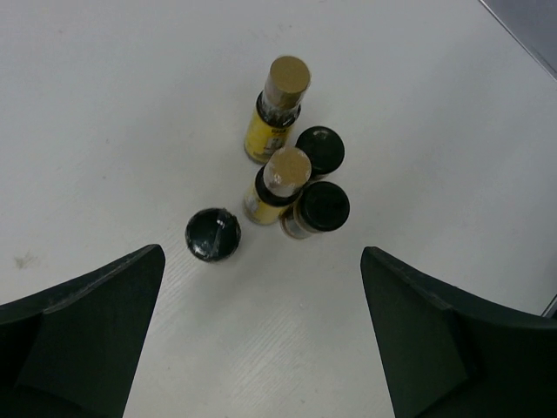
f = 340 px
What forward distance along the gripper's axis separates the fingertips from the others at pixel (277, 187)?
Depth-wise, along the approach, the others at pixel (277, 187) lies in front of the fingers by 7.3 cm.

